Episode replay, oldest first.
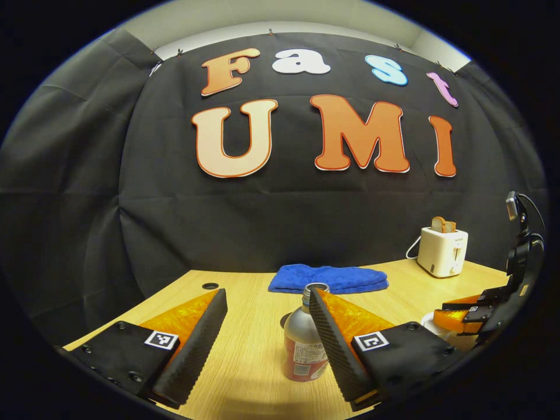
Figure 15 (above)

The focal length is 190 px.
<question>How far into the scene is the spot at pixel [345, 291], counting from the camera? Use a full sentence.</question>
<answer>The camera is separated from the spot at pixel [345, 291] by 39.2cm.</answer>
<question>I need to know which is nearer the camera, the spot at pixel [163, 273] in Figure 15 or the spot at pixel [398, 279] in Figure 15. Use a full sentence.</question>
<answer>Of the two, the spot at pixel [163, 273] in Figure 15 and the spot at pixel [398, 279] in Figure 15, the one nearest the camera is the spot at pixel [398, 279] in Figure 15.</answer>
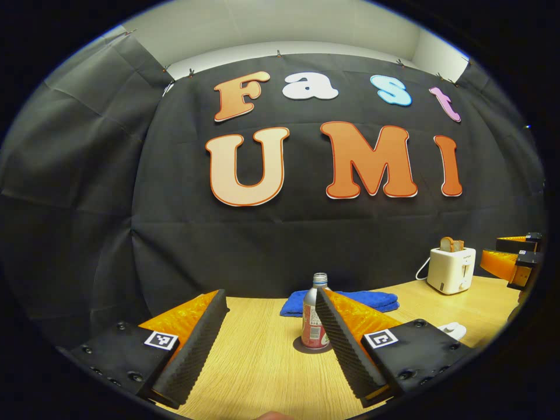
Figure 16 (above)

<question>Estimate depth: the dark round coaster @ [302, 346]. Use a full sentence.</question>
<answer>The dark round coaster @ [302, 346] is at a depth of 25.8cm.</answer>
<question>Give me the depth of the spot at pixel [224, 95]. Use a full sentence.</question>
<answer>Looking through the camera, the spot at pixel [224, 95] is about 57.3cm away.</answer>
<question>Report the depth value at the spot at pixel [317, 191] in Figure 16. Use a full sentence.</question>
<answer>The depth of the spot at pixel [317, 191] in Figure 16 is 51.6cm.</answer>
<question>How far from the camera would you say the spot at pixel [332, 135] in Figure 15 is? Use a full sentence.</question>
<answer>The range from the camera to the spot at pixel [332, 135] in Figure 15 is 48.2cm.</answer>
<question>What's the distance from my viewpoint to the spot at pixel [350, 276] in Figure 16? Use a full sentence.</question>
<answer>The camera sees the spot at pixel [350, 276] in Figure 16 at a depth of 51.3cm.</answer>
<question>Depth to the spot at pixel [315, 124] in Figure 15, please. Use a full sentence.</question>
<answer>The spot at pixel [315, 124] in Figure 15 lies at roughly 48.2cm from the camera.</answer>
